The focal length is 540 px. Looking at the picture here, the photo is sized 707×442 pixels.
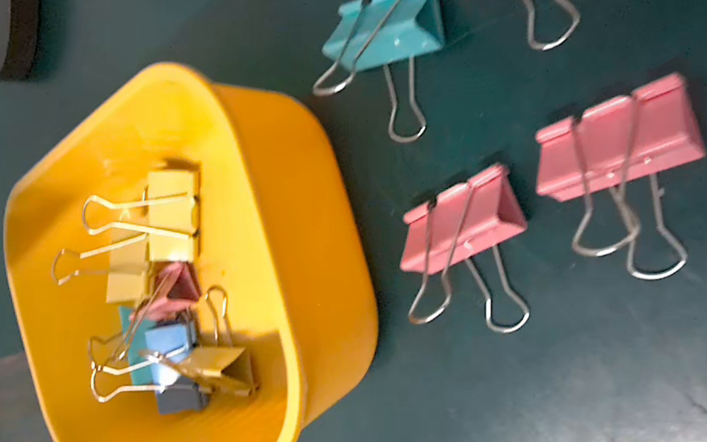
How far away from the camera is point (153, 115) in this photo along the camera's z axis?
11.70 inches

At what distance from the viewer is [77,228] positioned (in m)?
0.388

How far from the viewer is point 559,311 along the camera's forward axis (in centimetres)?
20.3

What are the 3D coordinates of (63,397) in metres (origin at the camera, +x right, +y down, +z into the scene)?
(-0.172, 0.099, 0.363)

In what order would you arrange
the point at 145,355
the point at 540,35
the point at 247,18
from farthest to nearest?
the point at 145,355, the point at 247,18, the point at 540,35

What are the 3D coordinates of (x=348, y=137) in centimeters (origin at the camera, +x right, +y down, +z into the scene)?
(0.0, -3.7, 26.3)

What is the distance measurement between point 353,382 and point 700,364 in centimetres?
14.4

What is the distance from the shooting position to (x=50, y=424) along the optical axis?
35.5cm

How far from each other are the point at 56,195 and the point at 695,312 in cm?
35.8

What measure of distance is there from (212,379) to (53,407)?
100mm

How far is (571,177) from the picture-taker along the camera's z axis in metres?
0.174

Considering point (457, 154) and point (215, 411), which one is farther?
point (215, 411)

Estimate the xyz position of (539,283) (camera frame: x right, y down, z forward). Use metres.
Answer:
(0.074, 0.023, 0.206)

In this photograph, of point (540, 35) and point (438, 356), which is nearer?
point (540, 35)

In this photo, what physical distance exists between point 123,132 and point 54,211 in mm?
98

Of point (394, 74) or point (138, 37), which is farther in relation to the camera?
point (138, 37)

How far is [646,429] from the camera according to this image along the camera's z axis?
0.607 ft

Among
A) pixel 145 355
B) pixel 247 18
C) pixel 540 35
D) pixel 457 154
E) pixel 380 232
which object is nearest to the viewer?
pixel 540 35

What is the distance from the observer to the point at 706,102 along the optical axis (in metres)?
0.160

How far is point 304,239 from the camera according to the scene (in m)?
0.224

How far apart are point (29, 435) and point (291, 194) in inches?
11.85

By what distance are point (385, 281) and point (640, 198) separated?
122 mm

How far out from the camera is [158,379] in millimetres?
362
